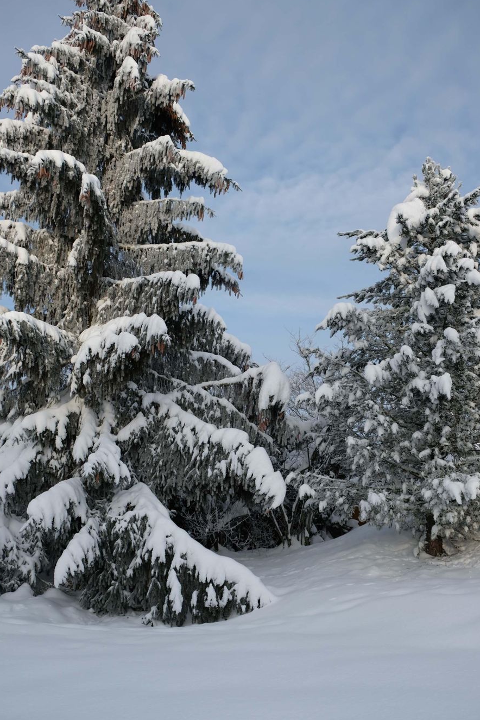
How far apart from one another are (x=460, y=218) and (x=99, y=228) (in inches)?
236

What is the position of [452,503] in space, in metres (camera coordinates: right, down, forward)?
(3.08, 2.08, 6.83)

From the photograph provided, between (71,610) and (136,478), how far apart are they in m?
1.78

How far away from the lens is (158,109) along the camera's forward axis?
28.8 ft

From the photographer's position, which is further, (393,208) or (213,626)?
(393,208)

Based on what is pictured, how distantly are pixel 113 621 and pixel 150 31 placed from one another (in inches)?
371

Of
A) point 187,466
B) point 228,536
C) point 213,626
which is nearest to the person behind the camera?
point 213,626

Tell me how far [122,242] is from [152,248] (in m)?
0.89

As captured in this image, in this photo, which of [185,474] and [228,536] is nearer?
[185,474]

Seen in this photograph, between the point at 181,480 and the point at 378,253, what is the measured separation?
5.09 meters

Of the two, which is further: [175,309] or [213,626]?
[175,309]

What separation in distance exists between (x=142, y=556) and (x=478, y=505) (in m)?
4.77

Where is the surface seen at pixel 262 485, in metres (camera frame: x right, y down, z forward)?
(0.30, 1.66, 6.21)

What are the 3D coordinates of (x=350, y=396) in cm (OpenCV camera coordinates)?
(179, 59, 766)

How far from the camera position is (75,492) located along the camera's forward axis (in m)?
5.97

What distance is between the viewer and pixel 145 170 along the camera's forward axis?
8158 millimetres

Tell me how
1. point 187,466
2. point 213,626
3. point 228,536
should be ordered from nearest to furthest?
point 213,626
point 187,466
point 228,536

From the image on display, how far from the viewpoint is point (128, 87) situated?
26.2ft

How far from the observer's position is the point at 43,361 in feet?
19.7

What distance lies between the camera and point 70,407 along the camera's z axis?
694 centimetres

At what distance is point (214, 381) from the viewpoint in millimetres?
7605

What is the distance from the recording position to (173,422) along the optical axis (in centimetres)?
702

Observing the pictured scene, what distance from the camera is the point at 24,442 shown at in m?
6.46
